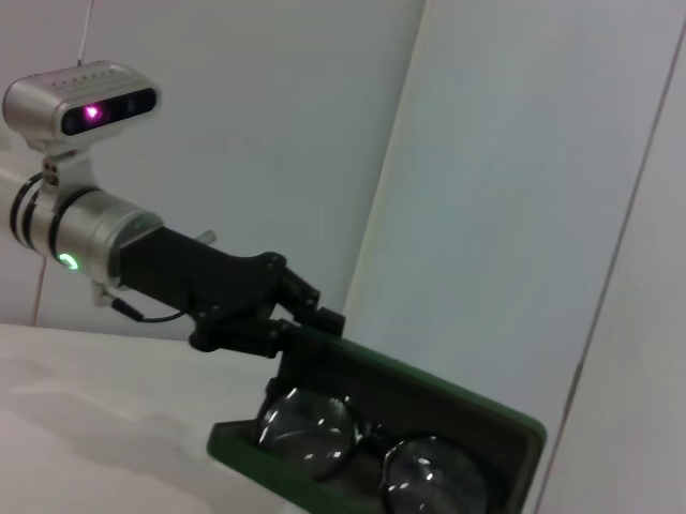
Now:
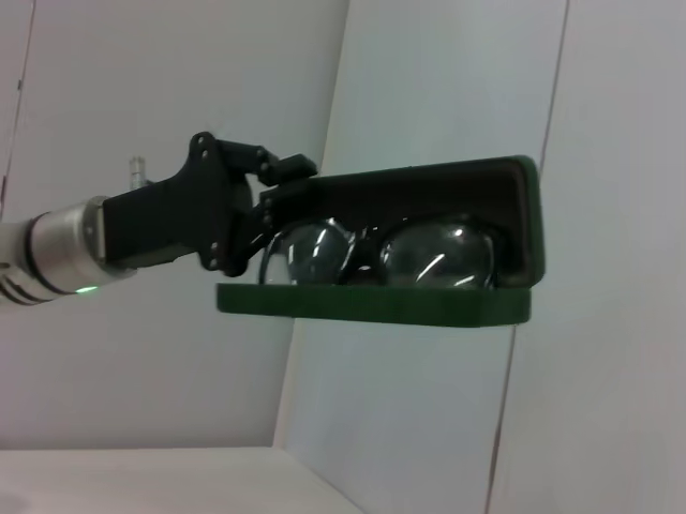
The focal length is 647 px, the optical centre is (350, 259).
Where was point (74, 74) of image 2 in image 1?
out of view
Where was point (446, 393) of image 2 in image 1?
[524, 321]
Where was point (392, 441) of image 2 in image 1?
[458, 364]
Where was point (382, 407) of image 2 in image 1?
[450, 329]
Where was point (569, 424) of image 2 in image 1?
[665, 368]
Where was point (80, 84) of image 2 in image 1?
out of view
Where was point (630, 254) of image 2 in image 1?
out of view
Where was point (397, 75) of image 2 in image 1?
out of view
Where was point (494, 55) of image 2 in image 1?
out of view
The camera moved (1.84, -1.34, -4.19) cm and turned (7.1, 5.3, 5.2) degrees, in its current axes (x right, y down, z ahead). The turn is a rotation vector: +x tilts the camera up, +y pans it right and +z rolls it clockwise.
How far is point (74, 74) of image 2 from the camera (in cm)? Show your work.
Same point in image 1: out of view, so can't triangulate
Depth ≈ 74.7 cm
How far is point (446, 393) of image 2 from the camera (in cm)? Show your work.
Same point in image 1: (524, 321)
Lens distortion: small
Without the rotation = (524, 321) rotated by (-7.1, -5.3, -5.2) degrees = (472, 388)
Shift in x = 472 - 446 = 26 px
Pixels from centre = 472 - 350 = 122 px
Depth = (focal length × move right - pixels from centre × move ahead) / shift = (647 × 1.84 - 122 × (-4.19)) / 26 = (1190.48 - (-511.18)) / 26 = 1701.66 / 26 = 65.4 cm
